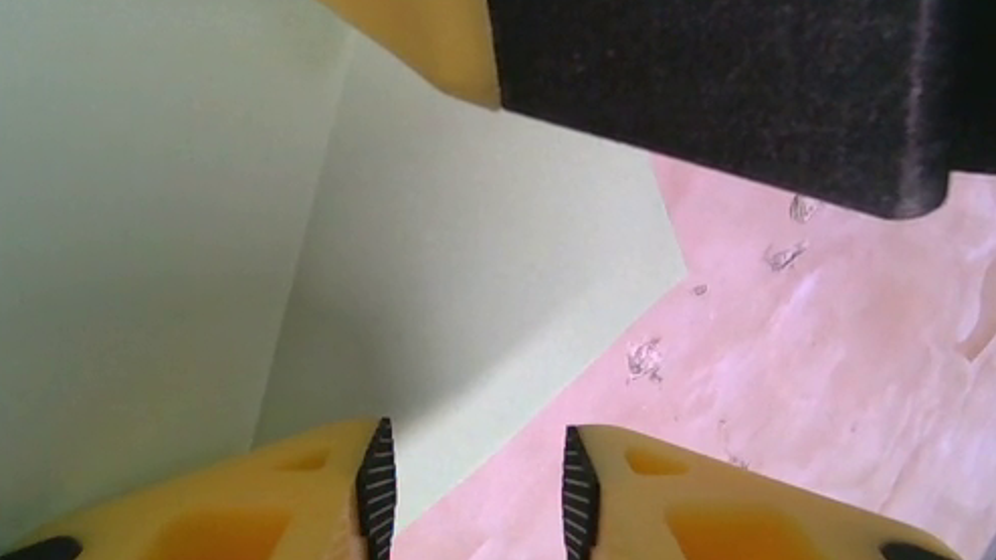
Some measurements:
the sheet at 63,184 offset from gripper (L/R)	Left 4 cm.
